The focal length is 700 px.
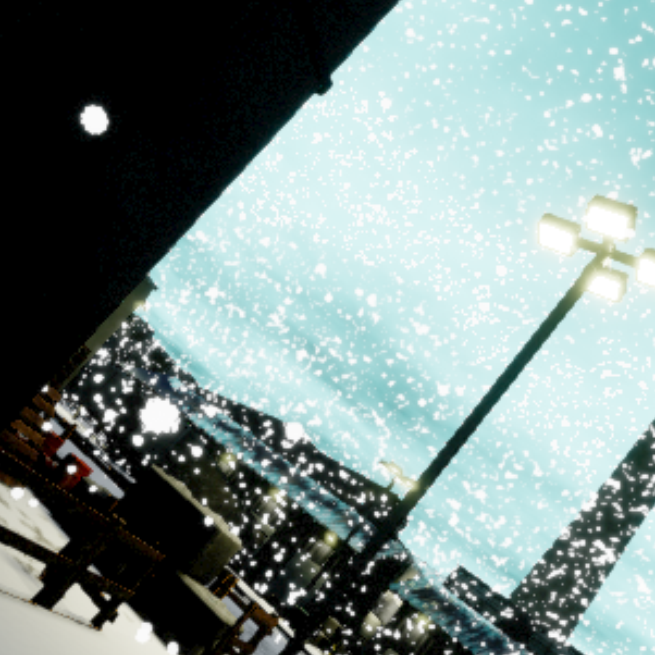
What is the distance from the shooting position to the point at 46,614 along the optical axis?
21.4 ft

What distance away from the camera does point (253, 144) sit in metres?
5.20

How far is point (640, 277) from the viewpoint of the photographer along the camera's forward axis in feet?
43.2

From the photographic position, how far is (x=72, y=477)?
41.1 ft

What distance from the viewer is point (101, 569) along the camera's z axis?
36.4ft

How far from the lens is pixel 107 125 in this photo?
4.37 m

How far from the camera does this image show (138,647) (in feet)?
27.0

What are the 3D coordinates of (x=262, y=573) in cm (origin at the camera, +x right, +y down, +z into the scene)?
(-472, 1679, 4608)

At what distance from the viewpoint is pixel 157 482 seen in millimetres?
11773

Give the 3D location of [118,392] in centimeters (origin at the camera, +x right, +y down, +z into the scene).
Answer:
(-1194, 377, 3751)

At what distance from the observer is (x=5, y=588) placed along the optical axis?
621 centimetres

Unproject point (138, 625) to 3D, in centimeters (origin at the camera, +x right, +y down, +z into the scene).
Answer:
(-291, 455, 996)
